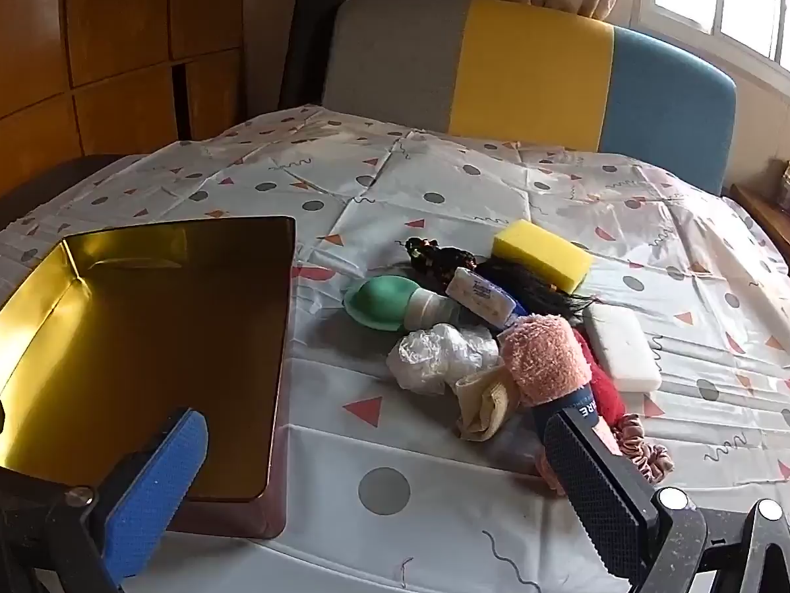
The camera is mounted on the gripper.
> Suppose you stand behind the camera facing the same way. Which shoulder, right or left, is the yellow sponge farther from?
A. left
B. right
A.
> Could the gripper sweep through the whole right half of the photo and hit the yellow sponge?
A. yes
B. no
A.
